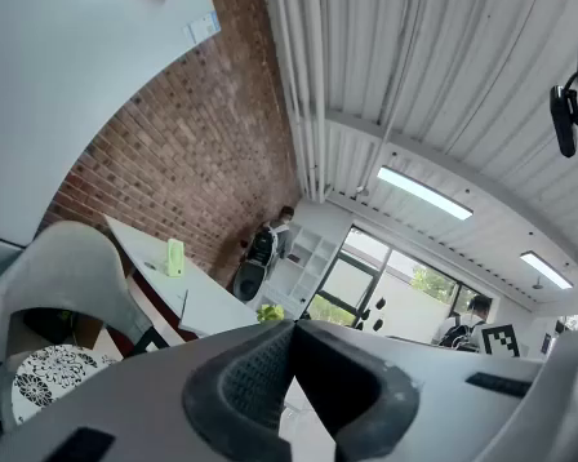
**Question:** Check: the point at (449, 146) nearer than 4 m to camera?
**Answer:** yes

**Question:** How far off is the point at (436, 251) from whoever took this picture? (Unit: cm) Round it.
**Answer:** Close to 316 cm.

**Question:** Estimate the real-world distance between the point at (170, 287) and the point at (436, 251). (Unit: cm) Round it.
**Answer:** Approximately 409 cm.

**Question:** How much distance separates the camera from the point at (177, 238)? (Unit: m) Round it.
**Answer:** I'd say 1.54 m.

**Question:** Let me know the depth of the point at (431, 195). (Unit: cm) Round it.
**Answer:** Roughly 183 cm.

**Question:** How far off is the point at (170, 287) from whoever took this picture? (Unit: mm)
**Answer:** 665 mm.

